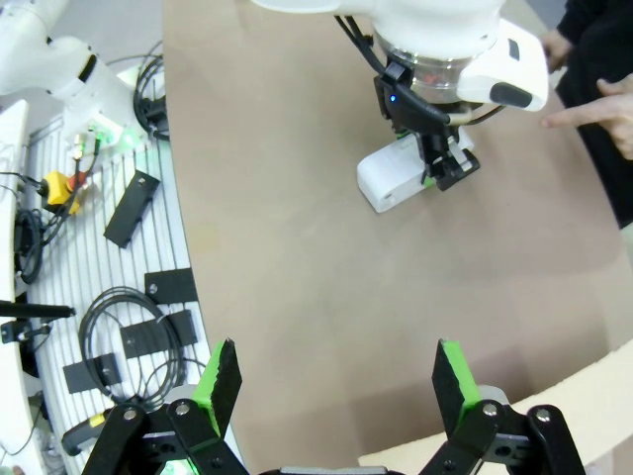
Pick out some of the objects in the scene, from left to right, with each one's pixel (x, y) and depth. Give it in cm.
1. coiled black cable: [29, 256], 62.7 cm
2. black metal plate: [77, 377], 58.1 cm
3. black metal plate: [138, 193], 63.1 cm
4. coiled black cable: [145, 75], 67.5 cm
5. black metal plate: [146, 337], 57.7 cm
6. black metal plate: [171, 286], 59.2 cm
7. coiled black cable: [175, 365], 56.6 cm
8. beige board: [335, 310], 42.1 cm
9. beige board: [594, 402], 25.4 cm

